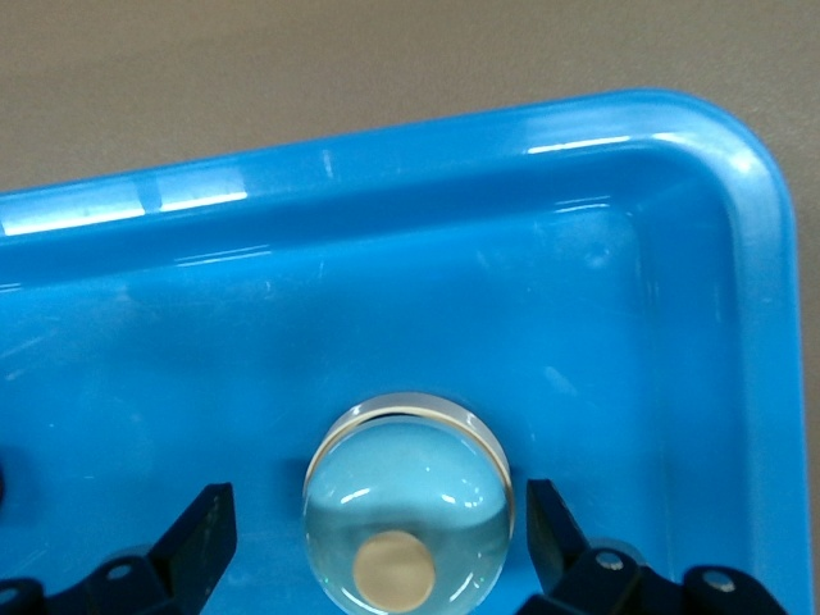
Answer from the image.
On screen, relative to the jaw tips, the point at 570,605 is lower.
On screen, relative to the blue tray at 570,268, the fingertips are lower.
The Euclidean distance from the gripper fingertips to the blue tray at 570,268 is 9.4 cm.
